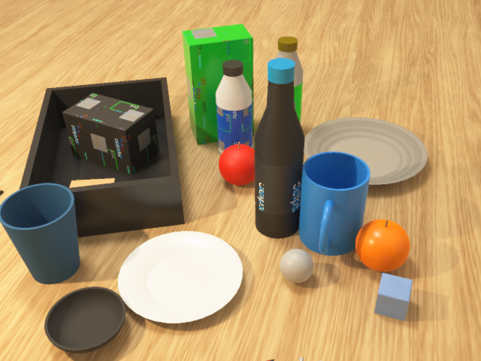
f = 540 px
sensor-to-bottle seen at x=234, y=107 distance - 79 centimeters.
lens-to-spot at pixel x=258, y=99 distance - 101 centimeters.
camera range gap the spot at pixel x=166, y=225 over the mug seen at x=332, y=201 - 10 centimeters.
